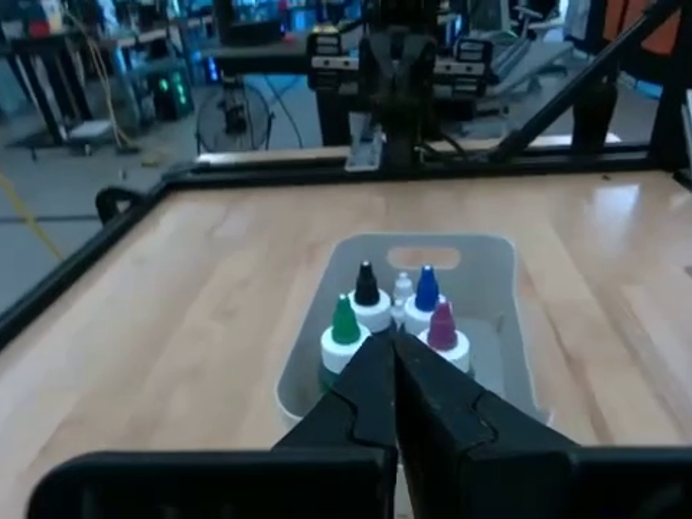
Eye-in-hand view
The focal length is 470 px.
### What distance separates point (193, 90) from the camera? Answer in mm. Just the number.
4832

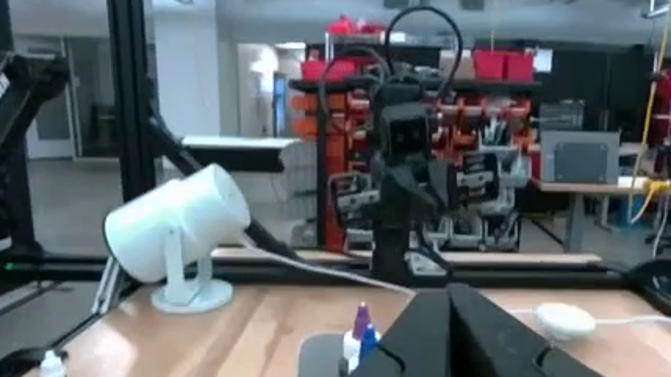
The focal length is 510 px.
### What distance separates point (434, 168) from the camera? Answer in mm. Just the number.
522

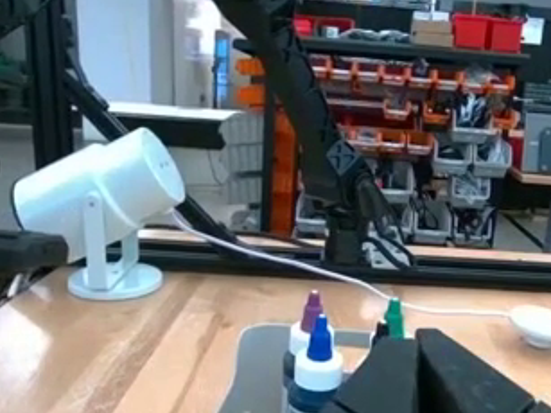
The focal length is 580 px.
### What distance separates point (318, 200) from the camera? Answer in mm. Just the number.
729

